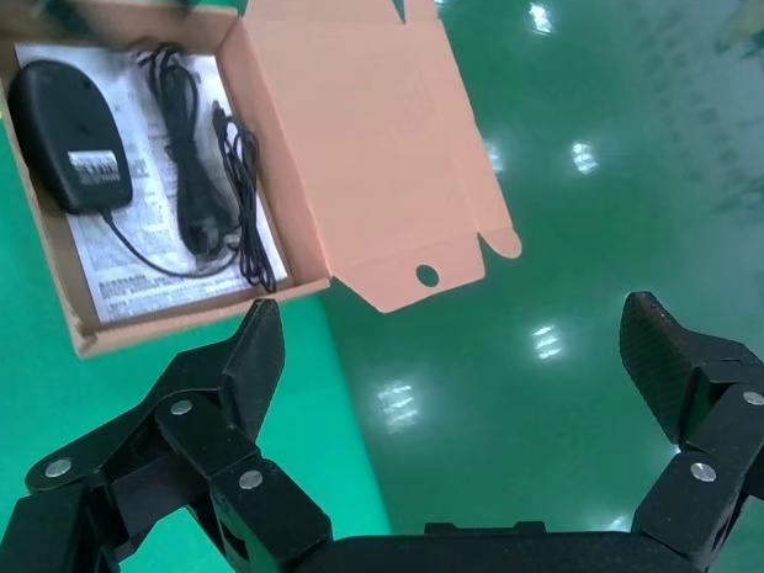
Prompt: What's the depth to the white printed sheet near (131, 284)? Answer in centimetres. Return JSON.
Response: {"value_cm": 38.6}

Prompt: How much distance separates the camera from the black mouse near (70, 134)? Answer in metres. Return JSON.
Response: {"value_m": 0.368}

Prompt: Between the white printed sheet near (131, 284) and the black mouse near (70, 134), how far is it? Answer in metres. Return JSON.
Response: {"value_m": 0.110}

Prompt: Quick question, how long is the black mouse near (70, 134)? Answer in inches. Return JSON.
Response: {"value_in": 4.4}

